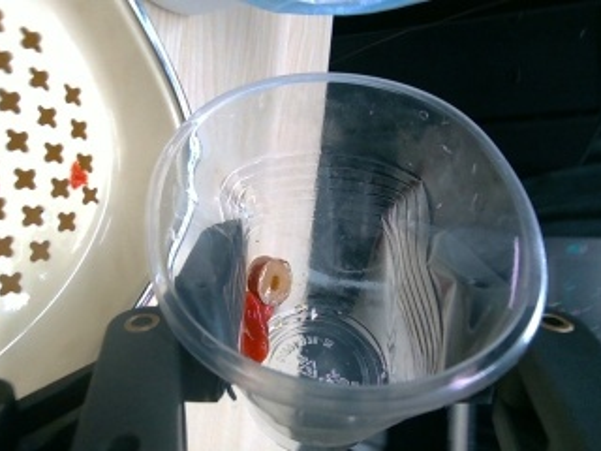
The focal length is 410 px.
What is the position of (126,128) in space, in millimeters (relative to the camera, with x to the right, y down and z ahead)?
(-62, -34, 143)

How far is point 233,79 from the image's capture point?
38.1cm

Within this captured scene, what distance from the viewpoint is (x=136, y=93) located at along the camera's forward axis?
5.40 inches

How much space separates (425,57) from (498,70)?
0.259m

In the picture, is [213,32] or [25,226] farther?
[213,32]

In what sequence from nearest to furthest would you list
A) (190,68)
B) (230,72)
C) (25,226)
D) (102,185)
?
(25,226) < (102,185) < (190,68) < (230,72)

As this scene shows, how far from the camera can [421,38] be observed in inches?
59.91

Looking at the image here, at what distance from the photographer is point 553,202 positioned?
1.893 meters

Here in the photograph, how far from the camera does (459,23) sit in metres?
1.456

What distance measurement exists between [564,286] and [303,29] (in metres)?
1.536

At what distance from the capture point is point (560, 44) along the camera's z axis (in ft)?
4.494

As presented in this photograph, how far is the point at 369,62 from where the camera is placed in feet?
5.416

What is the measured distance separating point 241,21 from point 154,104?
0.293 m

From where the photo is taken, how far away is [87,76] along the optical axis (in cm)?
13.3

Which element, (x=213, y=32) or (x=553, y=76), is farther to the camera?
(x=553, y=76)

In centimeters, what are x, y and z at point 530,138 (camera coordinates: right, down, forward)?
(87.7, -33.4, 158.5)

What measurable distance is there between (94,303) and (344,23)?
5.758ft
